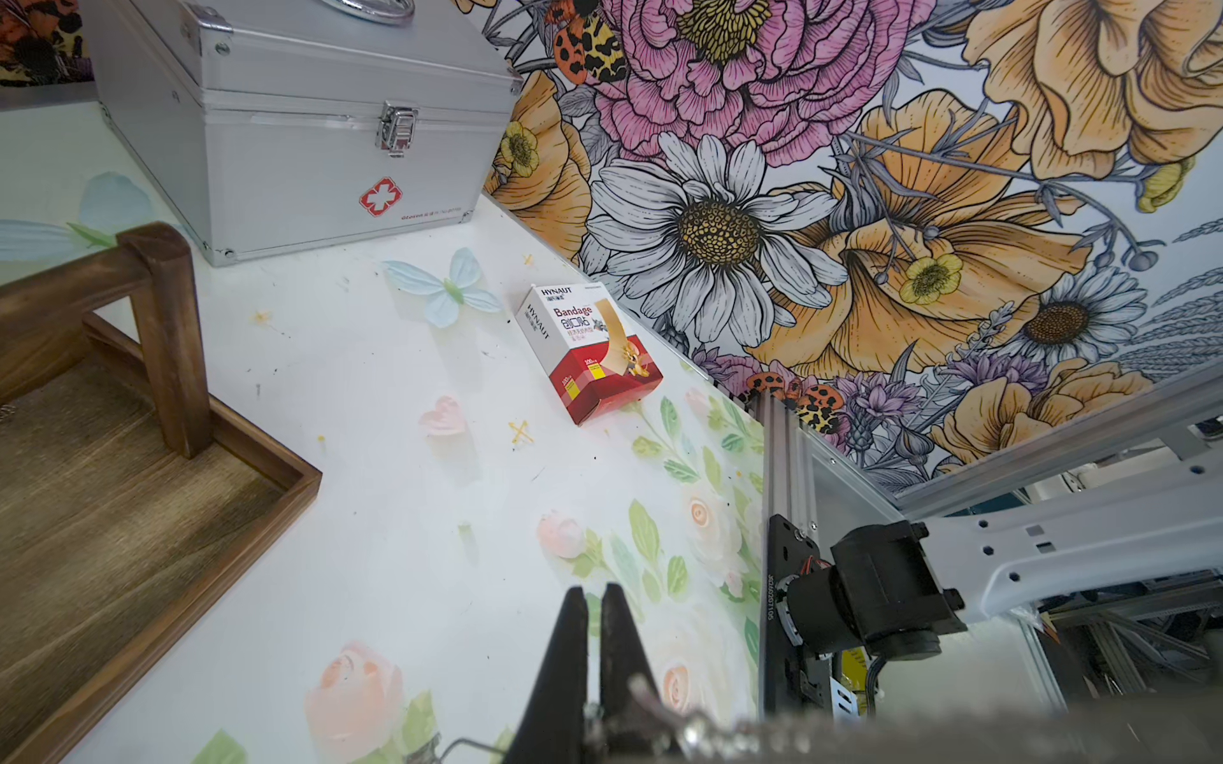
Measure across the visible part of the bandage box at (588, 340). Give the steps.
Real size ≈ 10.1 cm
Endpoints: (544, 369), (621, 320)
Size in the image = √((621 - 544)² + (369 - 320)²) = 91 px
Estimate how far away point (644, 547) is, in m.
0.388
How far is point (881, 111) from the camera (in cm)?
44.7
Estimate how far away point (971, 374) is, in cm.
56.0
